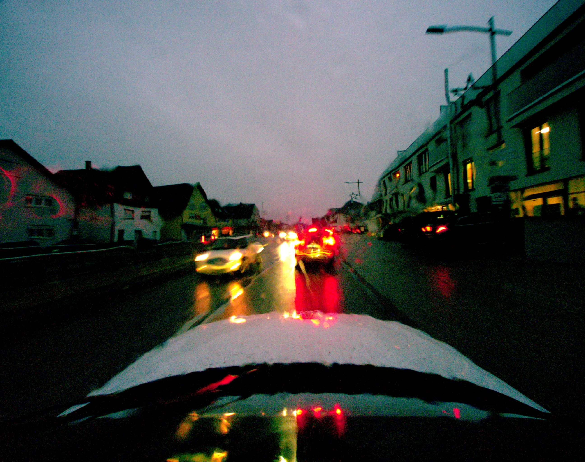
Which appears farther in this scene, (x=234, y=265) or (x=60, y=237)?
(x=60, y=237)

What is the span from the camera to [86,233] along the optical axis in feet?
97.6

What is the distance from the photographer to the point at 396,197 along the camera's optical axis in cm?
3162

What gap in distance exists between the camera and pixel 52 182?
2178 centimetres

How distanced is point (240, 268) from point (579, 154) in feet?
48.9

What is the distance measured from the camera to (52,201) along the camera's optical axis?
21848 mm

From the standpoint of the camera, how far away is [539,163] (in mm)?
10943

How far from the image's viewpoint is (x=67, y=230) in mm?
23072

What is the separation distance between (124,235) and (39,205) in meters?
10.7

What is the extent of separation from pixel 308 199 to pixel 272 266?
326cm

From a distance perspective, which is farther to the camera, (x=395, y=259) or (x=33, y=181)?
(x=33, y=181)

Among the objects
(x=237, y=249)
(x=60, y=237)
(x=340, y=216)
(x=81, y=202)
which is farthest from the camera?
(x=340, y=216)

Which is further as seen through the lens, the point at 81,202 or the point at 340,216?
the point at 340,216

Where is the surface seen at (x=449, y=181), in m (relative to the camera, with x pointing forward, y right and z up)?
(19.19, 13.43, 4.18)

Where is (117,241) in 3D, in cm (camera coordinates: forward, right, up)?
(3036, -2482, -160)

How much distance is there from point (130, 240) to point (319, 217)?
34.3 metres

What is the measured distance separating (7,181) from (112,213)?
11.3 m

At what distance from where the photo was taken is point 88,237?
1167 inches

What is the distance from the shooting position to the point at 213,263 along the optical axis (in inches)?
322

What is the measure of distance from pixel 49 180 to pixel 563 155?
38.3m

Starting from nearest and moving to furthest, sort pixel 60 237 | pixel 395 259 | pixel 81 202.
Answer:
pixel 395 259, pixel 60 237, pixel 81 202

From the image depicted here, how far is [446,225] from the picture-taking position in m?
9.13

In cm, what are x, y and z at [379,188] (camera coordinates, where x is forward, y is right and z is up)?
(4210, 1584, 783)
